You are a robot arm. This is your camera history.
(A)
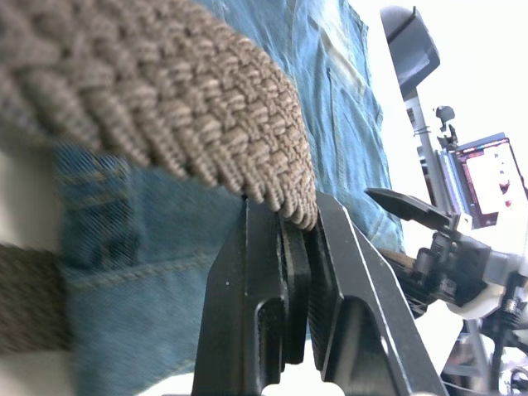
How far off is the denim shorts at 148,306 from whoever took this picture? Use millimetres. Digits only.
129
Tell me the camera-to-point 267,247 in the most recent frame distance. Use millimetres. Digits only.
65
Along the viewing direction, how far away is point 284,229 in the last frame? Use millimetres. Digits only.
70
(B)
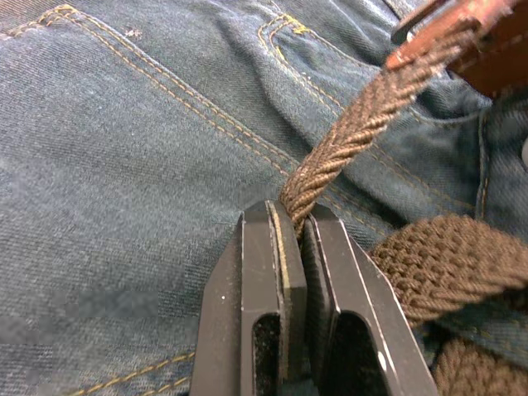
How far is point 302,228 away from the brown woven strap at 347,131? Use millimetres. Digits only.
25
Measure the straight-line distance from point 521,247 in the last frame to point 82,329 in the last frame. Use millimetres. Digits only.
111
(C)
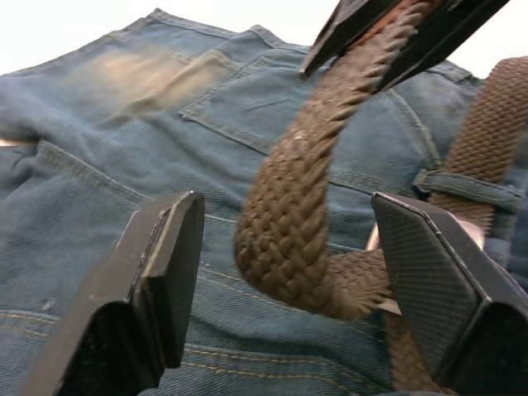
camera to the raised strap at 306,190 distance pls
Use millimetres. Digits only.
70
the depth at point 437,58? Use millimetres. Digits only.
119
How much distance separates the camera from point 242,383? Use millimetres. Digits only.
143
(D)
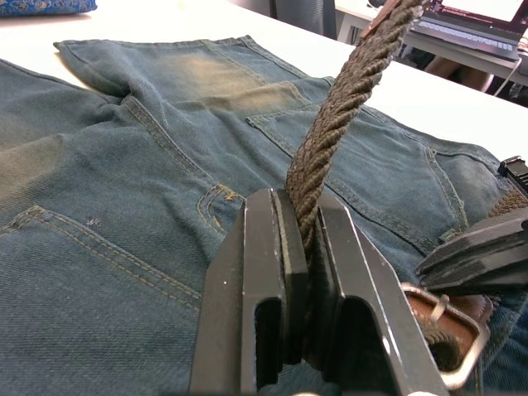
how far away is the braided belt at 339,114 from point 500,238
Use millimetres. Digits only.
136
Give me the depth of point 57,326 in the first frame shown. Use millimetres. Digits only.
107
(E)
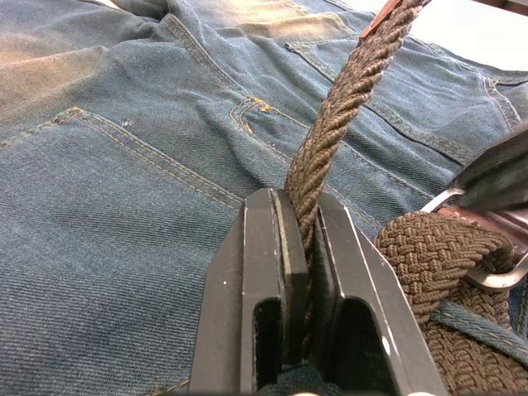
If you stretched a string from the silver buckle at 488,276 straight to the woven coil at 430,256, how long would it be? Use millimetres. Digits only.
26
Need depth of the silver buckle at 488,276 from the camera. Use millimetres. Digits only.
97
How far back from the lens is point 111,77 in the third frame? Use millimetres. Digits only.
343
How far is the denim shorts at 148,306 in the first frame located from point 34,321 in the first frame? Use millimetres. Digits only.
38
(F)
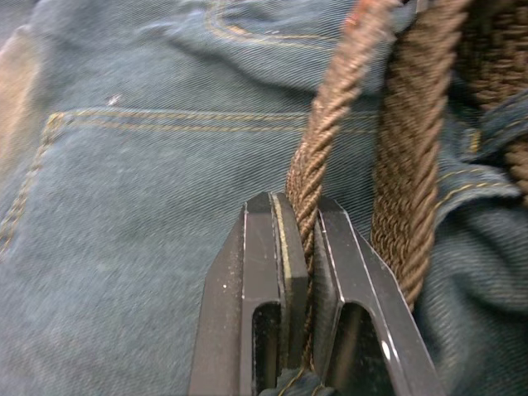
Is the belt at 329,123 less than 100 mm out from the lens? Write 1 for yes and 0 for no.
1
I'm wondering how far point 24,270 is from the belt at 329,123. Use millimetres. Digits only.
134
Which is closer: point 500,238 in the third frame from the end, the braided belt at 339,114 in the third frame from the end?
braided belt at 339,114 in the third frame from the end
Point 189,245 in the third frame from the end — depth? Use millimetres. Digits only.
183
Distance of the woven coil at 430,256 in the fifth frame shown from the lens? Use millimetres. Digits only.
87
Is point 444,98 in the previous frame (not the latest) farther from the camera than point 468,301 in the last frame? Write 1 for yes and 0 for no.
1
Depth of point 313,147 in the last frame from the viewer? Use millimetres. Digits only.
73
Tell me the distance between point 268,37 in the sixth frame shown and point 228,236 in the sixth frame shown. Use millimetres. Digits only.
111
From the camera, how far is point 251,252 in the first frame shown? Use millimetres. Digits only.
63
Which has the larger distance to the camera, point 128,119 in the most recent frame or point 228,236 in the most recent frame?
point 128,119 in the most recent frame
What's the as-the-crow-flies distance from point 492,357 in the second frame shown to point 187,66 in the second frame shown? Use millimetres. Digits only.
147
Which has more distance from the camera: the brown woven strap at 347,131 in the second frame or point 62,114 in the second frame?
point 62,114 in the second frame
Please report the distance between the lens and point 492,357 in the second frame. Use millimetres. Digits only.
75
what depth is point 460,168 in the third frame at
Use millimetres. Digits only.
187
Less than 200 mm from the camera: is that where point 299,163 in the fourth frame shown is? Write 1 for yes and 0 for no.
1
